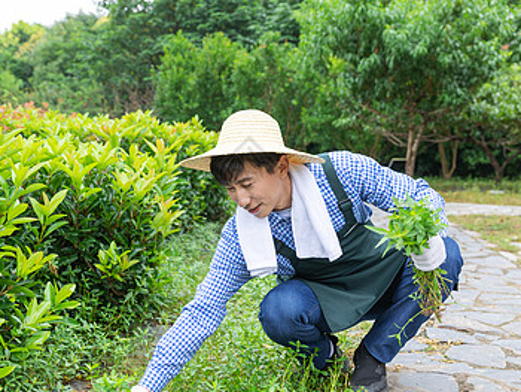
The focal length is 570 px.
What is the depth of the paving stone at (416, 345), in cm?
350.6
